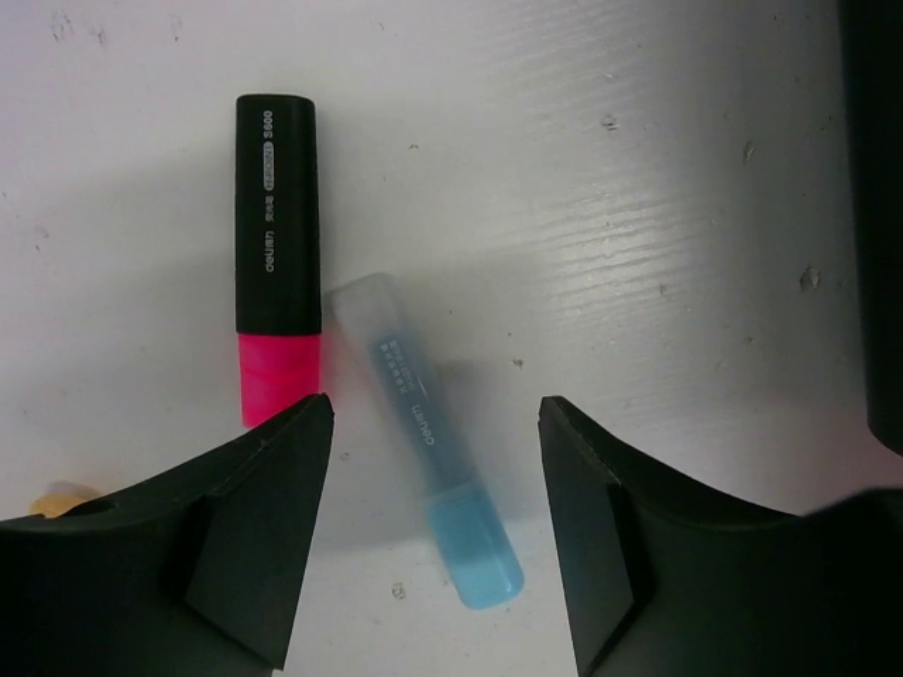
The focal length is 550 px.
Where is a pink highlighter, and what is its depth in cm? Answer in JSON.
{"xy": [277, 212], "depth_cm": 16.6}
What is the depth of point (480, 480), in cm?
19.2
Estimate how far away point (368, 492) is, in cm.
19.8
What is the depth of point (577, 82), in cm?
16.5
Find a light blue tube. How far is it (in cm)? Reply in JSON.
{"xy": [474, 546], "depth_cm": 18.2}
